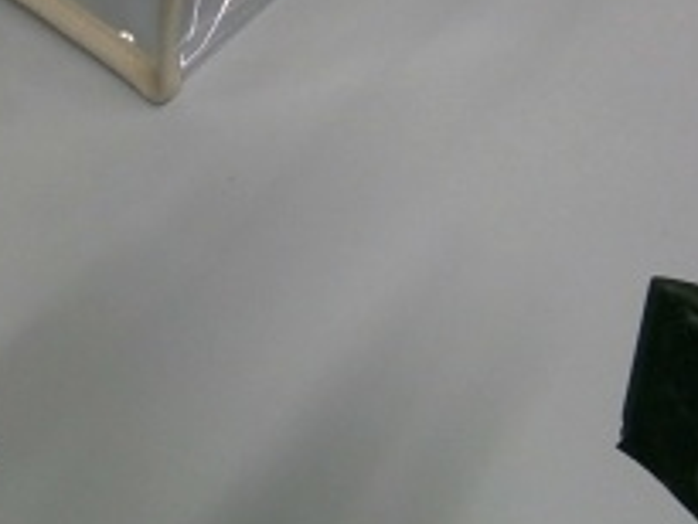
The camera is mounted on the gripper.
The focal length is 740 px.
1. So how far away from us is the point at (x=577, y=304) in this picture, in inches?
9.1 in, roughly.
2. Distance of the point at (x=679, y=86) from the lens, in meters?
0.277 m.
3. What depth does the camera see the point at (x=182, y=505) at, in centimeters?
It's roughly 18.4 cm from the lens.
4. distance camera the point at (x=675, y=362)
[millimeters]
Around 78 mm.
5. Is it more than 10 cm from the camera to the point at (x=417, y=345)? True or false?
True
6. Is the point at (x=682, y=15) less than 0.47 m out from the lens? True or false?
True
